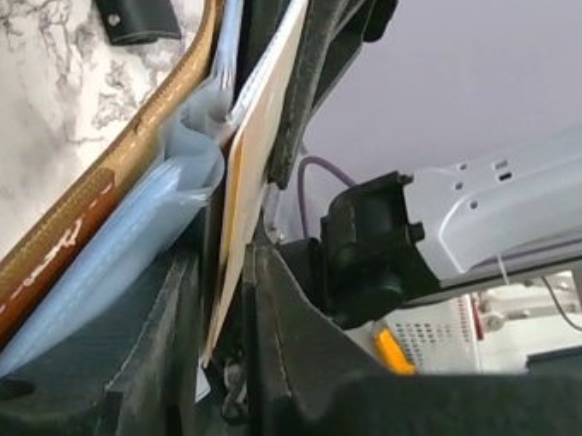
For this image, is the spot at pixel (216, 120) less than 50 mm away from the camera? no
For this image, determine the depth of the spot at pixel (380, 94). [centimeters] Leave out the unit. 74.7
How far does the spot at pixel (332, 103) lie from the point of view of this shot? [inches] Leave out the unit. 29.9
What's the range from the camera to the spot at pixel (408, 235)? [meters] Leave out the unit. 0.446
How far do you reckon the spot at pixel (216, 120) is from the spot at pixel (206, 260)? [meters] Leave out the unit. 0.029
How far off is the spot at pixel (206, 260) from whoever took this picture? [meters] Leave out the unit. 0.130
